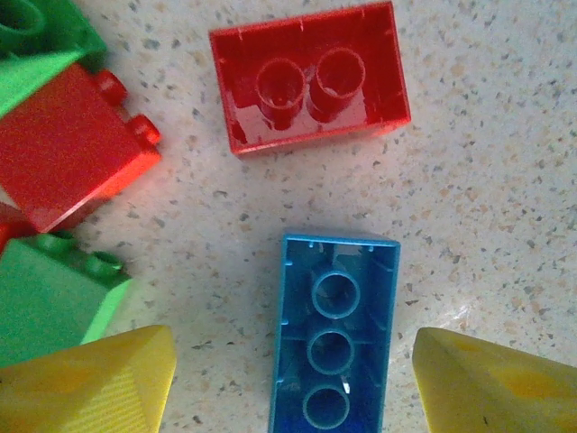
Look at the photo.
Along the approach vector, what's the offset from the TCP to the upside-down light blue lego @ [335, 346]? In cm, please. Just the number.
0.6

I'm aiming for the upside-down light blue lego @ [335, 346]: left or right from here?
right

